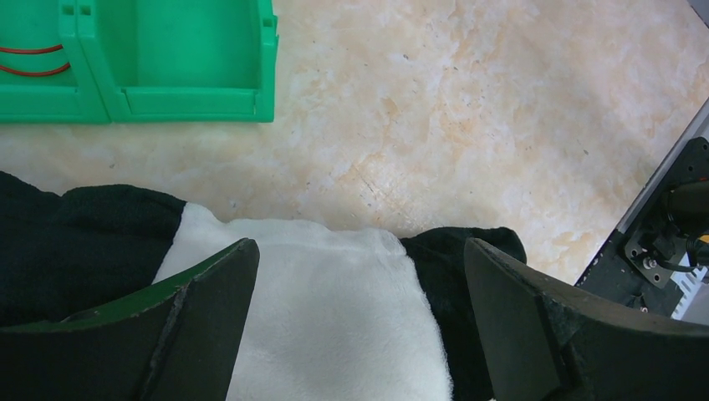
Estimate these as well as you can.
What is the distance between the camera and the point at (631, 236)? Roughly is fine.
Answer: 40 cm
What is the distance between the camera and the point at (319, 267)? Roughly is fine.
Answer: 20 cm
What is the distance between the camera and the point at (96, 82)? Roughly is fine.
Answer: 24 cm
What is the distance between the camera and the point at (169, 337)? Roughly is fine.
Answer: 8 cm
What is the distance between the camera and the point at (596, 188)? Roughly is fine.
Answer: 41 cm
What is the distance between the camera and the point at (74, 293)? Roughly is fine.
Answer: 15 cm
